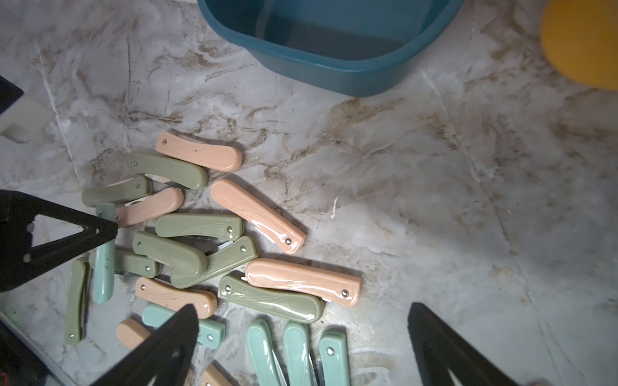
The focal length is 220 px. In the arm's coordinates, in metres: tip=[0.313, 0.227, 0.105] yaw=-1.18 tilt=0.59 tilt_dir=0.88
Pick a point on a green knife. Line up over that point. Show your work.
Green knife: at (293, 306)
Going straight down, the gripper lands at: (337, 263)
Gap right in the image ≈ -0.035 m
Gap up in the image ≈ -0.032 m
Image right, in the arm's axes = (cos(yaw), sin(yaw)) = (cos(-1.18), sin(-1.18)) = (0.381, -0.925)
Image up, in the arm's axes = (-sin(yaw), cos(yaw)) = (0.925, 0.381)
Move = gap right × image right + gap up × image up = -0.035 × (0.381, -0.925) + (-0.032) × (0.925, 0.381) = (-0.043, 0.020) m
New position = tip + move = (0.313, 0.227) + (-0.043, 0.020) = (0.270, 0.247) m
Distance to move = √((-0.043)² + 0.020²) = 0.047 m
Lined up before the move (within 0.02 m)? 0.047 ≥ 0.02, so no
